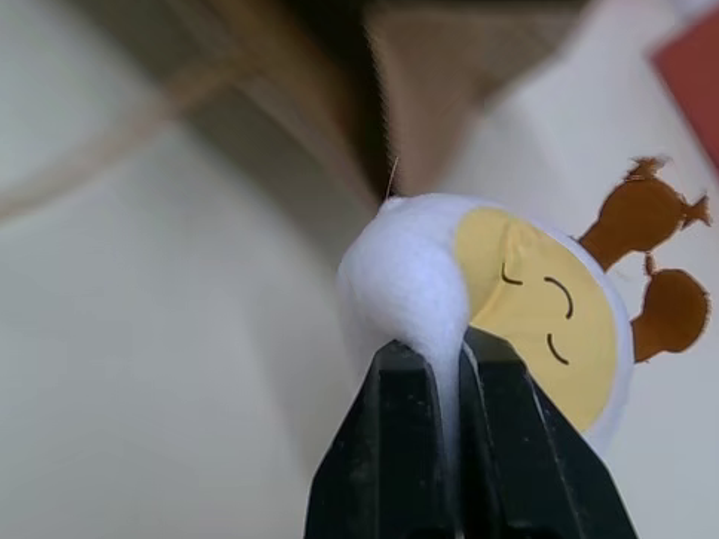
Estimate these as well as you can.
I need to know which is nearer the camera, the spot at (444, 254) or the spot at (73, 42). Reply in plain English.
The spot at (444, 254), I think.
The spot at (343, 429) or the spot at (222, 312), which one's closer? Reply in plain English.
The spot at (343, 429), it seems.
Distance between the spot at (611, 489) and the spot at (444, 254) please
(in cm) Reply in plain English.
roughly 5.5 cm
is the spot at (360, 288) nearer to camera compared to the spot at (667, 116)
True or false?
True
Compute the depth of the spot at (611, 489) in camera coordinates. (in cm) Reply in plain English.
Looks like 6.2 cm.
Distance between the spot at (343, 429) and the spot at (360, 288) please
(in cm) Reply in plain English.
Estimated: 3.4 cm.
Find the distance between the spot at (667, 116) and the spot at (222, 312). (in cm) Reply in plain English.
Just about 44.9 cm.
